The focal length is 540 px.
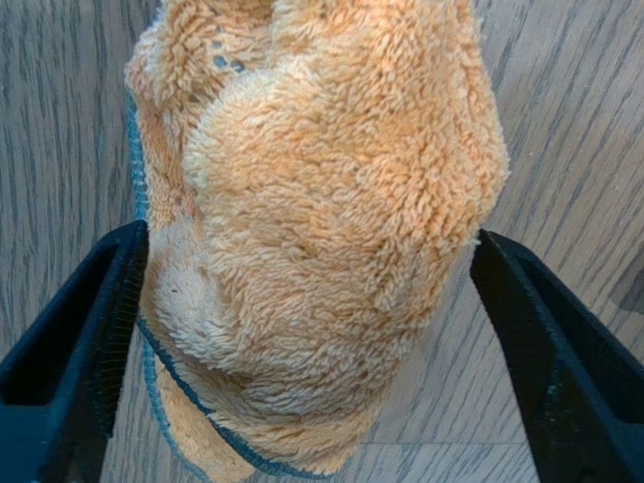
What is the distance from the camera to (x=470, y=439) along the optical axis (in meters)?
0.24

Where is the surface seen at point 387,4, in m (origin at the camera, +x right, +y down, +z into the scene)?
(0.009, -0.034, 0.080)

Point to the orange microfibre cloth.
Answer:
(312,215)

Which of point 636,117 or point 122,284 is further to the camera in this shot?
point 636,117

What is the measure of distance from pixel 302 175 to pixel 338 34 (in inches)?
0.83

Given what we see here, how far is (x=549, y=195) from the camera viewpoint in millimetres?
169

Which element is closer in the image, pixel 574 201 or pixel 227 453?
pixel 227 453

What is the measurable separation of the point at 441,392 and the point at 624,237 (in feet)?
0.28

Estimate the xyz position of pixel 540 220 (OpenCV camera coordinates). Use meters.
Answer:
(0.066, -0.006, 0.173)

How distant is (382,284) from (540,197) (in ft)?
0.31

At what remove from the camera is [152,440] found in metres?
0.20

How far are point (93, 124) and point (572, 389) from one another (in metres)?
0.12

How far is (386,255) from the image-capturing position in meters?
0.09

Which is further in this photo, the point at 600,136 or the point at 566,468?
the point at 600,136

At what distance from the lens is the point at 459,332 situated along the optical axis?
0.657ft

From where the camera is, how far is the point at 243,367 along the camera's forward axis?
104 mm

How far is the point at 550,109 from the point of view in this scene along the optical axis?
154 millimetres

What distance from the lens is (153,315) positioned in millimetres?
115
